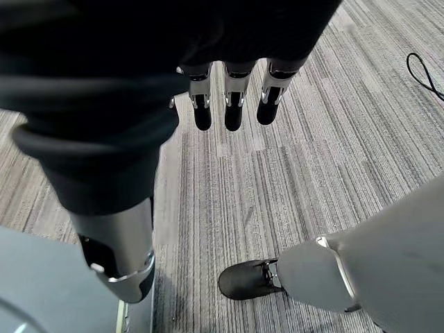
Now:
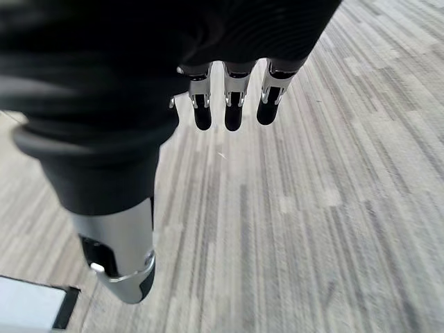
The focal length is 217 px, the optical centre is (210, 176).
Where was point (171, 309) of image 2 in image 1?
hidden
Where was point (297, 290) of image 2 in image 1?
[232, 209]
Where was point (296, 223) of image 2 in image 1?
[234, 159]
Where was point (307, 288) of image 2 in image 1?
[239, 207]
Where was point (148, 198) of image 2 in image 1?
on the gripper
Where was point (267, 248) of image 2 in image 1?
[209, 180]
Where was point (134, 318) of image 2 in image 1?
hidden
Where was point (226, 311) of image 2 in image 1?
[173, 231]
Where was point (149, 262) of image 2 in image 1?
on the gripper
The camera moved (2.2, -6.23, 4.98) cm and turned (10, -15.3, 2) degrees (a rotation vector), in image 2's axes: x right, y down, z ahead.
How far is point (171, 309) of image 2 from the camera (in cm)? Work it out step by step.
Match in image 1: hidden, so can't triangulate
Estimated depth ≈ 53.4 cm
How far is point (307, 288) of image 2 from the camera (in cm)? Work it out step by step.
Match in image 1: (239, 207)
Lens distortion: small
With the camera's turn undone = (239, 207) rotated by (-10, 15.3, -2) degrees = (307, 249)
Parallax in y = 249 − 288 = -39 px
Pixels from centre = 249 − 176 = 73 px
Depth = (focal length × move down − pixels from centre × move ahead) ÷ parallax = (217 × (-6.23) − 73 × 4.98) ÷ (-39) = (-1351.91 − 363.54) ÷ (-39) = -1715.45 ÷ (-39) = 44.0 cm
